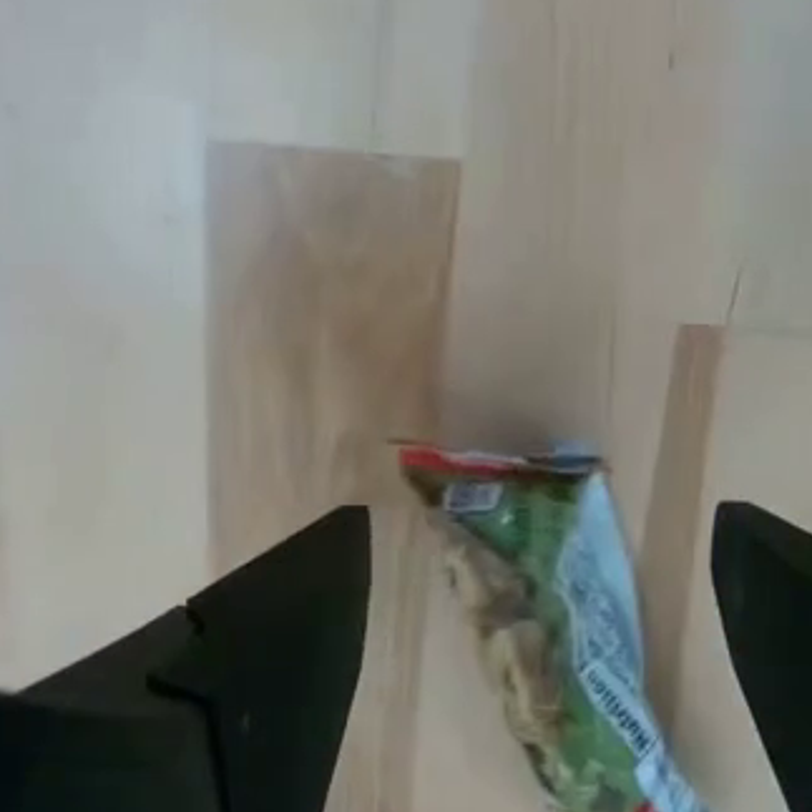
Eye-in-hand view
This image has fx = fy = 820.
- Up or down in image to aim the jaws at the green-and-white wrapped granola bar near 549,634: down
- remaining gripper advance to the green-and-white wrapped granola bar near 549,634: 2.4 cm
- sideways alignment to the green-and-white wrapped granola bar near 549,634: right: 0.3 cm
